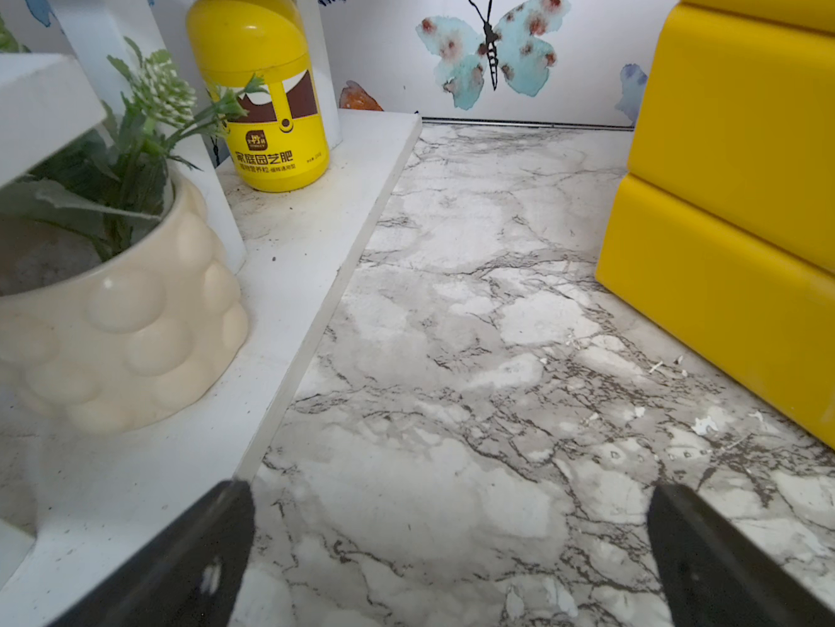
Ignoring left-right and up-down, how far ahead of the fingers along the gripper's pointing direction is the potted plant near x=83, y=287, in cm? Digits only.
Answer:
6.9
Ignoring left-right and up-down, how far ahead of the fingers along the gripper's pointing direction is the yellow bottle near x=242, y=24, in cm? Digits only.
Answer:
22.9
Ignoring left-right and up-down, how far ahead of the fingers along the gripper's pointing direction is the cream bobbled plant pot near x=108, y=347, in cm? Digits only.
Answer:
7.2
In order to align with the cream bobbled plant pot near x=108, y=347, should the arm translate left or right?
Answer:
left
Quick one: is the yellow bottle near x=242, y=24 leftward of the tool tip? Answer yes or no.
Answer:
yes
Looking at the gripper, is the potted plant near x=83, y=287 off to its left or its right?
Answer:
left
